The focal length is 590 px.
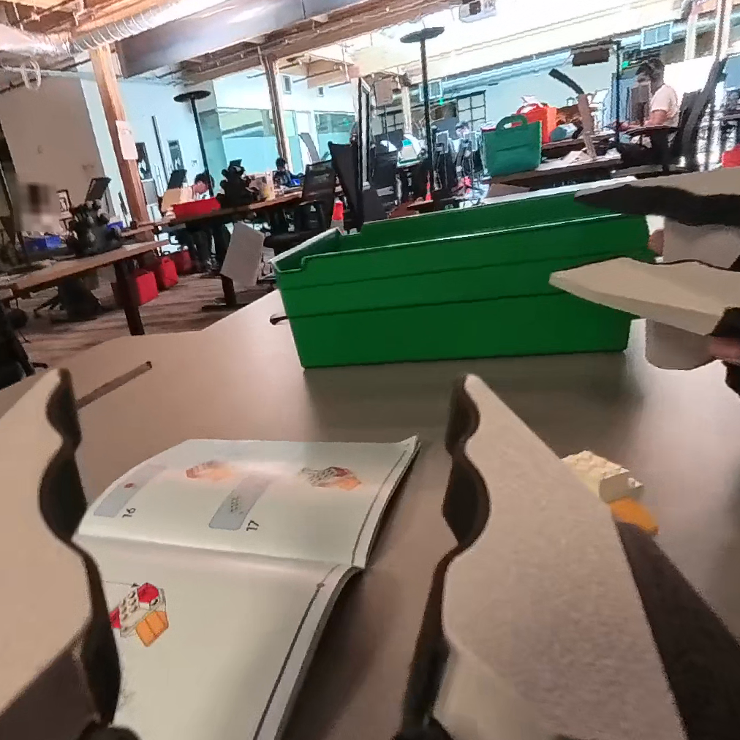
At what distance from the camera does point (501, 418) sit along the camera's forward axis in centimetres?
11.8

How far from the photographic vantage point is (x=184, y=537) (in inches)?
11.34

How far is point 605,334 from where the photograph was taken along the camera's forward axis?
19.09 inches

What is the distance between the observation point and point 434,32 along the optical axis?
5171 mm

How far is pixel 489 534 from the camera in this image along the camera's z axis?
0.088 meters

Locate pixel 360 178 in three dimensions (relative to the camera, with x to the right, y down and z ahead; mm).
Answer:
(-53, -575, 1921)

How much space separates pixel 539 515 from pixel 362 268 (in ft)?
1.369

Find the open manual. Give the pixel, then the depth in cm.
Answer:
(238, 554), 26.6 cm

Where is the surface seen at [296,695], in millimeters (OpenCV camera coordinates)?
(-27, 116, 195)

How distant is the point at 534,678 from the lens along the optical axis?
0.221ft

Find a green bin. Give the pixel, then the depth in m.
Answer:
[459, 305], 0.495 m

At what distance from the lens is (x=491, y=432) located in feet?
0.372

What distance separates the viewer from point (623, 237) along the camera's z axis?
0.447 meters

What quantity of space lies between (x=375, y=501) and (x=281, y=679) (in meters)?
0.120
